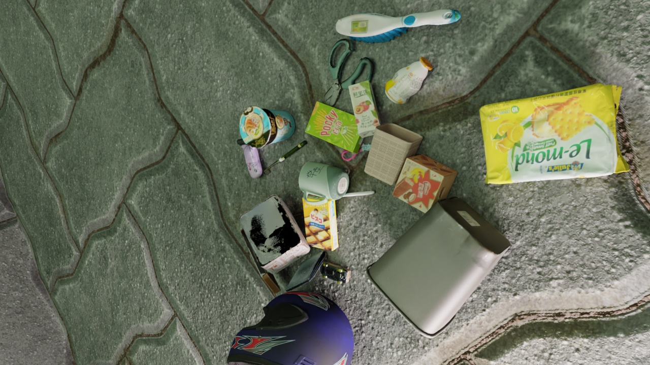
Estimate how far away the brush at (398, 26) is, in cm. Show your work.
Edge pixels: (335, 26), (458, 20)
Real size parallel to the image plane ≈ 25.9 cm
Size in pixels = √((458 − 335)² + (26 − 20)²) = 123 px
Focal length ≈ 470 px
Depth = focal length × real size / size in pixels = 470 × 25.9 / 123 = 99.0 cm
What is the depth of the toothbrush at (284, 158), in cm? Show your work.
Edge pixels: (263, 173), (306, 140)
Real size parallel to the image plane ≈ 14.9 cm
Size in pixels = √((306 − 263)² + (173 − 140)²) = 54 px
Depth = focal length × real size / size in pixels = 470 × 14.9 / 54 = 129.7 cm
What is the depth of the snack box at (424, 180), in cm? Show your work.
Edge pixels: (400, 173), (447, 196)
Real size parallel to the image plane ≈ 11.5 cm
Size in pixels = √((447 − 400)² + (196 − 173)²) = 52 px
Depth = focal length × real size / size in pixels = 470 × 11.5 / 52 = 103.9 cm
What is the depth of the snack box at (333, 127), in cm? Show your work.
Edge pixels: (309, 118), (362, 139)
Real size parallel to the image plane ≈ 14.0 cm
Size in pixels = √((362 − 309)² + (139 − 118)²) = 57 px
Depth = focal length × real size / size in pixels = 470 × 14.0 / 57 = 115.4 cm
